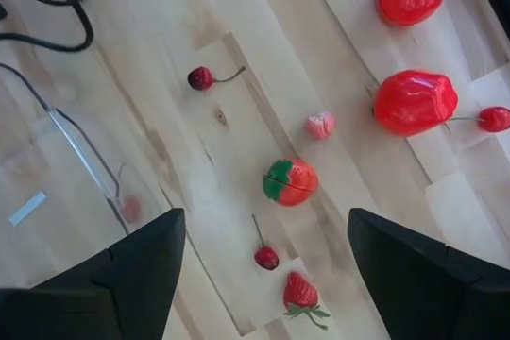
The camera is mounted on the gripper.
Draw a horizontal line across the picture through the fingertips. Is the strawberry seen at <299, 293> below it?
Yes.
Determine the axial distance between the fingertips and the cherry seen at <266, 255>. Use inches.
5.6 inches.
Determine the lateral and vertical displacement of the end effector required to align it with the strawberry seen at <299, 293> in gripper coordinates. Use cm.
3.8 centimetres to the right and 14.5 centimetres down.
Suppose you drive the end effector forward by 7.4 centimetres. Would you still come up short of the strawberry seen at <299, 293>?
Yes.
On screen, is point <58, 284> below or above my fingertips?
Below.
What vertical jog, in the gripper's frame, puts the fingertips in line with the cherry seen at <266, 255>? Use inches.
4.7 inches down.
